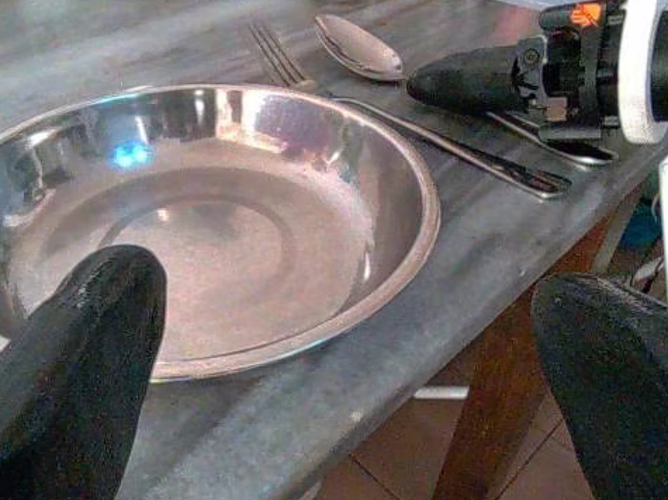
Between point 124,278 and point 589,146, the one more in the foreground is point 124,278.
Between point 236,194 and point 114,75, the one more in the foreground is point 236,194.
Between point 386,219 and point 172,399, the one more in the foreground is point 172,399.
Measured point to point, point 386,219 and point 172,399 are 10 cm apart.
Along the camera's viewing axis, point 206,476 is 15 cm out.
